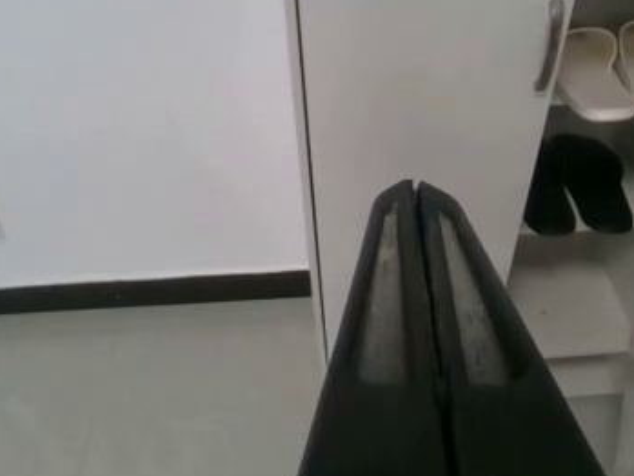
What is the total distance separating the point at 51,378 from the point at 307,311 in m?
0.445

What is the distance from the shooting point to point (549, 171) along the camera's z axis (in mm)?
829

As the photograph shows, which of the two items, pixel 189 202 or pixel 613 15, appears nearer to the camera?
pixel 613 15

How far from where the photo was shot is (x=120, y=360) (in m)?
1.063

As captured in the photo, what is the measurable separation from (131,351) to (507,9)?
851 millimetres

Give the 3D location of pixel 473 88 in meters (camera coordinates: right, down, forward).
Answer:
(0.144, -0.139, 0.539)

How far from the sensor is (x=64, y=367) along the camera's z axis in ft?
3.482

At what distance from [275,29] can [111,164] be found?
1.104ft

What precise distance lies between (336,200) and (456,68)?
183 millimetres

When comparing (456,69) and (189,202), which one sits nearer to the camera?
(456,69)

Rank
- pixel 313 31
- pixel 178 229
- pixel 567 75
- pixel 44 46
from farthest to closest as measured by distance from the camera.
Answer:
pixel 178 229 > pixel 44 46 > pixel 567 75 > pixel 313 31

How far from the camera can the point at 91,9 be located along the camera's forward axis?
2.496 ft

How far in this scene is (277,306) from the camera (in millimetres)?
1115

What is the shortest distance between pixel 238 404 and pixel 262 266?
239 mm

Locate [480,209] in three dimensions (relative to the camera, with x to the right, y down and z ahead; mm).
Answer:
(180, -32, 647)

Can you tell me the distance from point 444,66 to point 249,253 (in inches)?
24.02

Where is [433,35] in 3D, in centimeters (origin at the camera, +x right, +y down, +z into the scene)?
(9.9, -17.3, 50.0)

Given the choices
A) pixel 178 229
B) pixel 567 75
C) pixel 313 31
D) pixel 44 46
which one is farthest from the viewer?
pixel 178 229

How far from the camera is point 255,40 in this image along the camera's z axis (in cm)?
78.5

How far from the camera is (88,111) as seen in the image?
0.861m

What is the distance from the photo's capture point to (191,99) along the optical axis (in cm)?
84.6

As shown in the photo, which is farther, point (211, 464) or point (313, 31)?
point (211, 464)

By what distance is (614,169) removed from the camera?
80.9 cm
